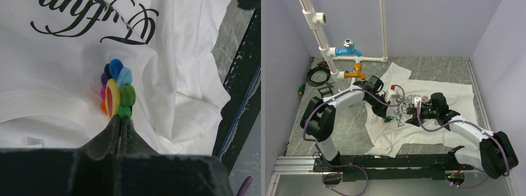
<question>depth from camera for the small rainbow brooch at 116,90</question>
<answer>14.4 cm.</answer>
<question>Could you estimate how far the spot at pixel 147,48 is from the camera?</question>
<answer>18.5 cm.</answer>
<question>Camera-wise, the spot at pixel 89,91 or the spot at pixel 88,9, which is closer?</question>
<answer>The spot at pixel 88,9.</answer>
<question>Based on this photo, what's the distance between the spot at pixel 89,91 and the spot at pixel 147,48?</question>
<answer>7.6 cm.</answer>
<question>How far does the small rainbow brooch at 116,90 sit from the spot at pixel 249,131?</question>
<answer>31.8 cm.</answer>
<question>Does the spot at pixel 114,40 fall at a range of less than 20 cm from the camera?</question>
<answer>Yes.</answer>
